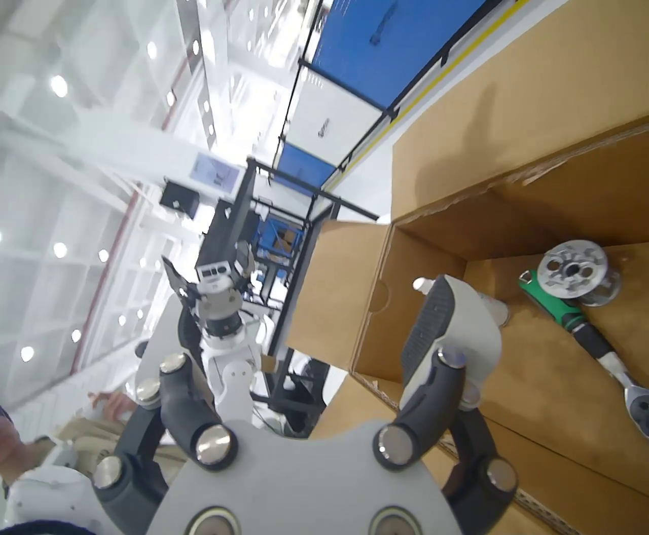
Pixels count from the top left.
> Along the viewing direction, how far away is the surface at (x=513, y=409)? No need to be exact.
Roughly 275 mm.
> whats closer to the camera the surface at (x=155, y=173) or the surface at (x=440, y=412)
The surface at (x=440, y=412).
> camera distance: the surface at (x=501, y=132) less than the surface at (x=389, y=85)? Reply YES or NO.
YES.
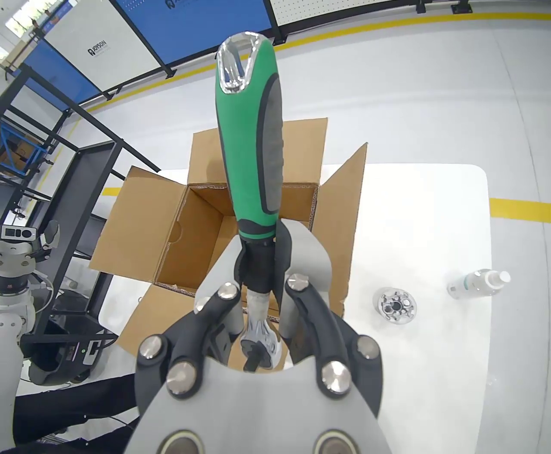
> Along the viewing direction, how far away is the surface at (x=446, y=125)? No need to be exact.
Roughly 1076 mm.
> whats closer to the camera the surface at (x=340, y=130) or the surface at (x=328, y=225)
The surface at (x=328, y=225).
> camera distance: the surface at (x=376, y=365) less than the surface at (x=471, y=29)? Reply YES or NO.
YES.
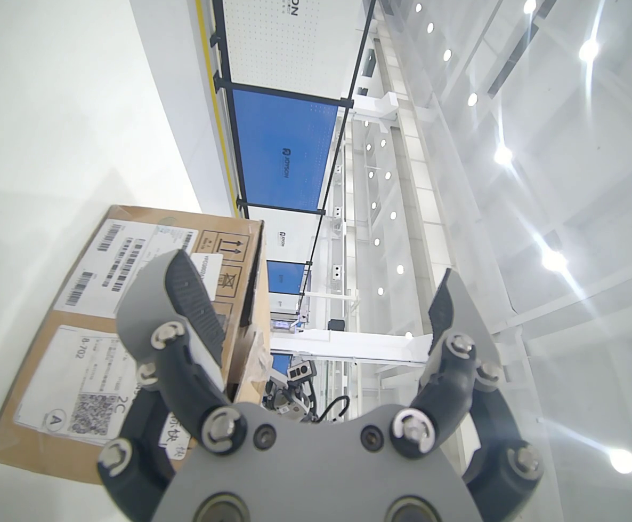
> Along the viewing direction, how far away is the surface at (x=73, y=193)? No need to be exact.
Roughly 215 mm.
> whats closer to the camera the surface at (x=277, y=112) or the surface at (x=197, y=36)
The surface at (x=197, y=36).
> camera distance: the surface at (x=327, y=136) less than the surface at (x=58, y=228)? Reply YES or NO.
NO.
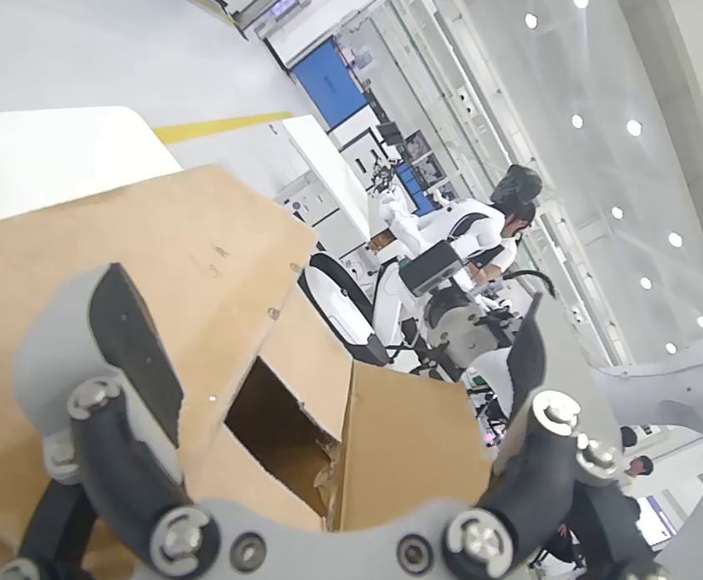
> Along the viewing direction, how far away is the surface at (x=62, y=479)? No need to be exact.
Roughly 73 mm.
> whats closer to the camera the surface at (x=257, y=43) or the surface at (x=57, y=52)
The surface at (x=57, y=52).
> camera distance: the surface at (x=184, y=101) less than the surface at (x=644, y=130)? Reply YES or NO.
YES.
